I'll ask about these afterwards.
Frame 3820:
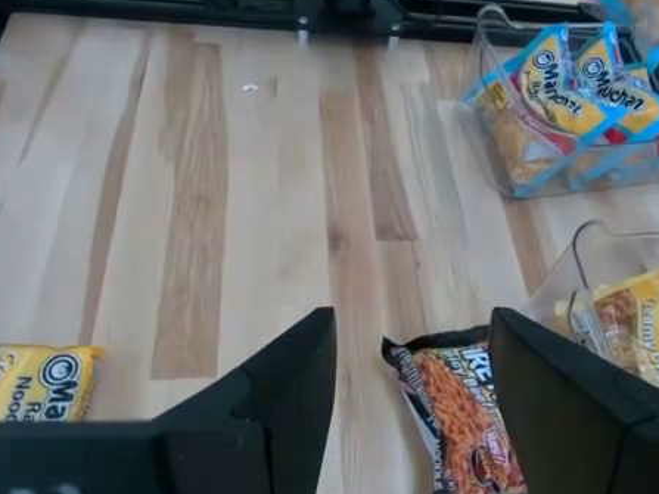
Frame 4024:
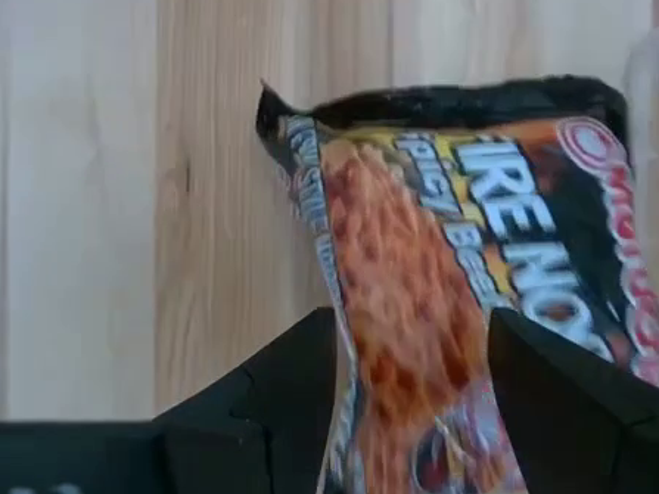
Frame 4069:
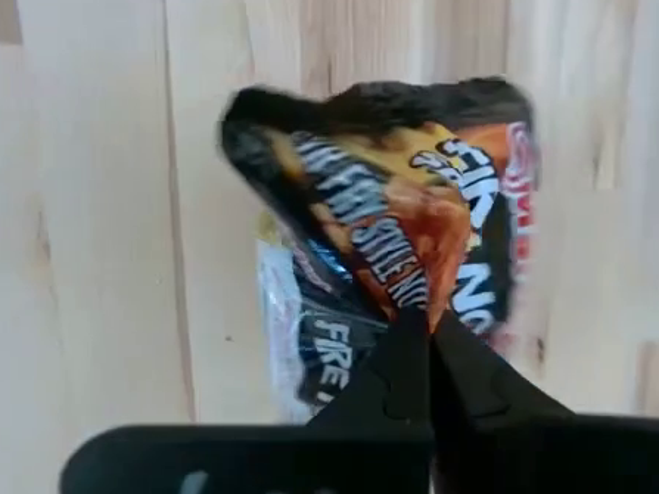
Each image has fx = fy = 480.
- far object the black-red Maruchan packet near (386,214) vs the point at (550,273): The point at (550,273)
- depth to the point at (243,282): 18.1 centimetres
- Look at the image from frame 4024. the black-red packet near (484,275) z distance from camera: 11.9 centimetres
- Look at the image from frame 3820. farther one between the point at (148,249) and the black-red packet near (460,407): The point at (148,249)
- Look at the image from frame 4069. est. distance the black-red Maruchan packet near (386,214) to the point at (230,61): 9.8 centimetres
